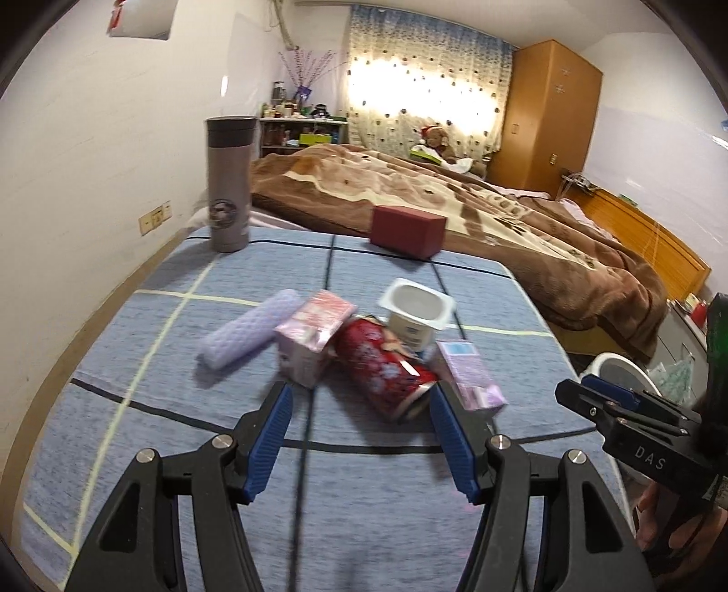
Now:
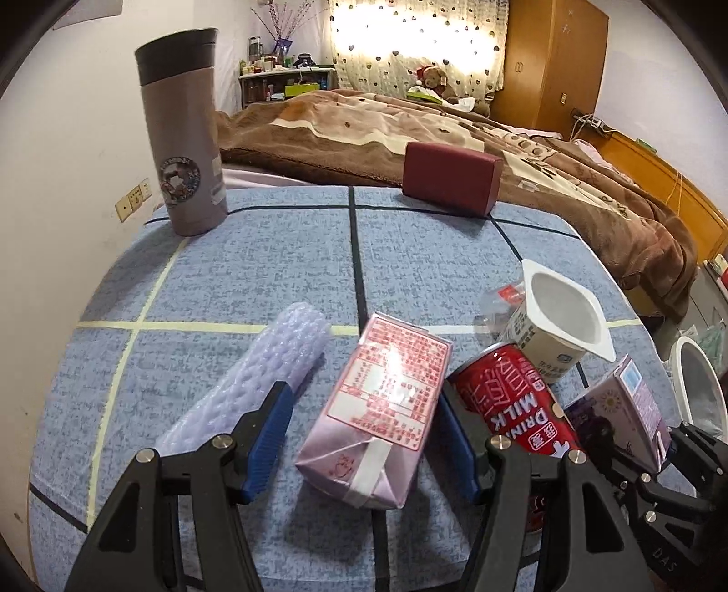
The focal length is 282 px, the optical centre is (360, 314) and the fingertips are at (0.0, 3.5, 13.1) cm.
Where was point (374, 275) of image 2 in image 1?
[335, 287]
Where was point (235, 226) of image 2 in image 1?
[253, 251]
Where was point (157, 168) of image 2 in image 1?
[209, 204]
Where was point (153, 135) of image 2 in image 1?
[211, 182]
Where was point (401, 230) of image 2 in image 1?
[360, 264]
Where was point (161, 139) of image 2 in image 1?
[216, 186]
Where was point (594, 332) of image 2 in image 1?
[439, 316]
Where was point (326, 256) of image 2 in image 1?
[308, 274]
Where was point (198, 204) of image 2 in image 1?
[233, 232]
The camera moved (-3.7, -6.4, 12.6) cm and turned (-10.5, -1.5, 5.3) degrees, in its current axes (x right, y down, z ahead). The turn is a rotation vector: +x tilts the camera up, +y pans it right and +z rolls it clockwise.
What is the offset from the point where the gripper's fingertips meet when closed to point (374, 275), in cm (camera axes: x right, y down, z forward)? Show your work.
In image 1: (335, 287)
Lens distortion: small
Corrected for the turn = (335, 287) rotated by (10.5, 1.5, -5.3) degrees = (337, 236)
Shift in y = 236 - 275 = -39 px
Pixels from centre = 236 - 314 = -78 px
Depth = (focal length * move down - pixels from centre * move ahead) / shift = (282 * (-6.4) - (-78) * 12.6) / (-39) = (-1804.8 - (-982.8)) / (-39) = -822 / (-39) = 21.1 cm
Right of the camera = (x - centre x) * depth / focal length = (374 - 360) * 21.1 / 282 = 1.0 cm
Down from the camera = (y - centre y) * depth / focal length = (275 - 314) * 21.1 / 282 = -2.9 cm
From the fingertips = (right, down, depth) - fingertips = (1.0, -2.9, 21.1) - (0.0, 3.5, 13.1) = (1.0, -6.4, 8.0) cm
Is that point where the fingertips would close? no
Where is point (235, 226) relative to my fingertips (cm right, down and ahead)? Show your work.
In image 1: (253, 251)
Lens distortion: too large to triangulate
Estimated depth ~ 23.9 cm
Right of the camera ~ -11.9 cm
Down from the camera ~ -8.4 cm
From the fingertips = (right, down, depth) - fingertips = (-11.9, -8.4, 23.9) - (0.0, 3.5, 13.1) = (-11.9, -11.9, 10.8) cm
Is that point where the fingertips would close? no
